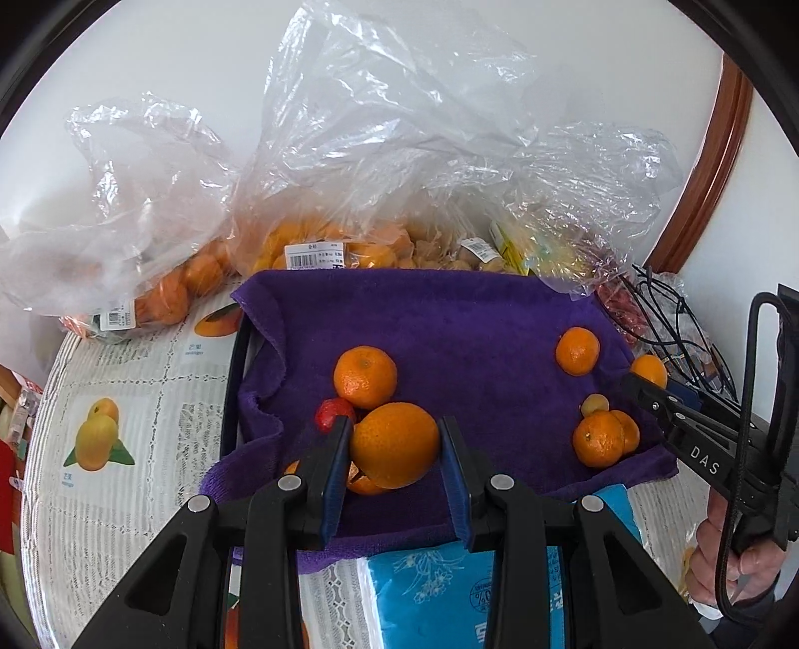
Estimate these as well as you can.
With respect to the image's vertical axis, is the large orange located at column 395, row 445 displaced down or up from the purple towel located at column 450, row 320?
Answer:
down
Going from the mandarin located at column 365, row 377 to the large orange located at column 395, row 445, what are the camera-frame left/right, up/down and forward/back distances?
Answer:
right 0.7 inches; down 0.6 inches; back 3.4 inches
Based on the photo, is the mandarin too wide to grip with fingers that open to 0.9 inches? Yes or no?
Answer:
yes
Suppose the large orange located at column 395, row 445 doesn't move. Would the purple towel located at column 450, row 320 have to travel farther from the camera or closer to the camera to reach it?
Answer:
closer
